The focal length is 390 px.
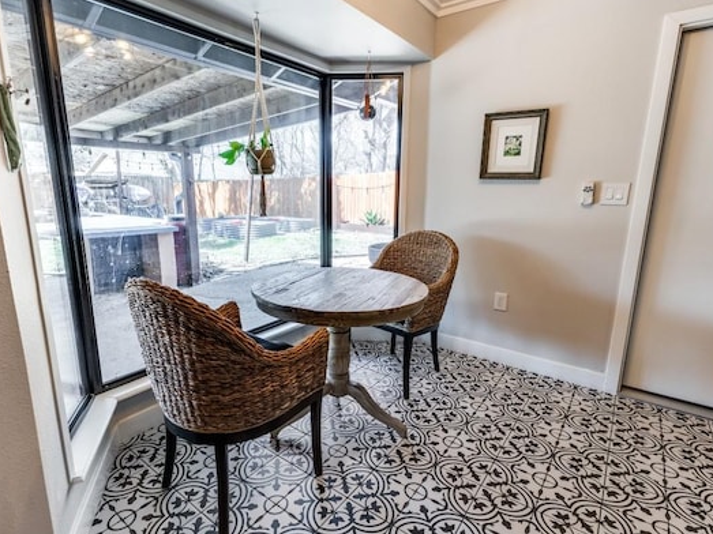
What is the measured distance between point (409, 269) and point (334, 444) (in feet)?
4.06

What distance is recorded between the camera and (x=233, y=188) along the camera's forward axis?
2.39 metres

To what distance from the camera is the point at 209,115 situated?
222 centimetres

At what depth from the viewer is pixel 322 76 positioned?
275 cm

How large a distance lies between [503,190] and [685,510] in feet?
5.70

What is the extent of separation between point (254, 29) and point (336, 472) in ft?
7.17

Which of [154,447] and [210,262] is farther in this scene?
[210,262]

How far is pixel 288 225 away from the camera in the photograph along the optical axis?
283 cm

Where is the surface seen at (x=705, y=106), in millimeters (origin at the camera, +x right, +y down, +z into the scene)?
(1684, -776, 1993)

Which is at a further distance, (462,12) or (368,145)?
(368,145)

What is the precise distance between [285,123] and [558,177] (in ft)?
5.74

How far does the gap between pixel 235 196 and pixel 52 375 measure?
4.95 feet

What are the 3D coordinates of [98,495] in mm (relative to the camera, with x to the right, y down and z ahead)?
(-986, 872, 1426)

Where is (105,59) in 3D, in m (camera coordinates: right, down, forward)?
(-1.11, -0.92, 1.67)

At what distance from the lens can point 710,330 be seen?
213 centimetres

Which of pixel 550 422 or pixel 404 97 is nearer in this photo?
pixel 550 422

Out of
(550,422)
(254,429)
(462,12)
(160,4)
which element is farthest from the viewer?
(462,12)

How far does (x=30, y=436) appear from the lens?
0.96 metres

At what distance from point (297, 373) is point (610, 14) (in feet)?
7.74

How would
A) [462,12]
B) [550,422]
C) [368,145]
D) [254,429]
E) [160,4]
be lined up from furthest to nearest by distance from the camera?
[368,145] → [462,12] → [550,422] → [160,4] → [254,429]

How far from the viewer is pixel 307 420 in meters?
2.00

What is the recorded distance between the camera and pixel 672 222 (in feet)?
6.98

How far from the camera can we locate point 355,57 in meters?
2.62
